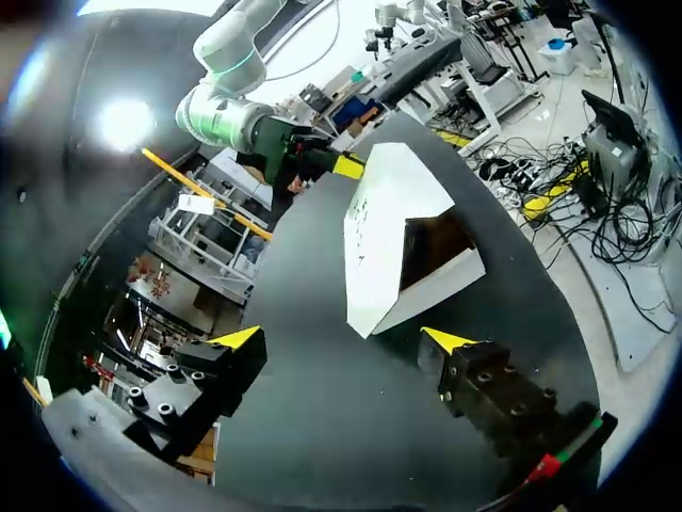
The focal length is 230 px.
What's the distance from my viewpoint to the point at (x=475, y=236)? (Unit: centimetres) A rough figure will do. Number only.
21

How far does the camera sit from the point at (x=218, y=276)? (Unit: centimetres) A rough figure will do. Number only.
301

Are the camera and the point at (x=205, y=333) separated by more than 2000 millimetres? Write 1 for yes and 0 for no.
1

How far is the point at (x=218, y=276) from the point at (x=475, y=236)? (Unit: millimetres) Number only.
3472

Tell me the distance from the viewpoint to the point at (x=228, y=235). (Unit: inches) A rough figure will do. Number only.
124

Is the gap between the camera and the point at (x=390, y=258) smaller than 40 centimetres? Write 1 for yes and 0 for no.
1

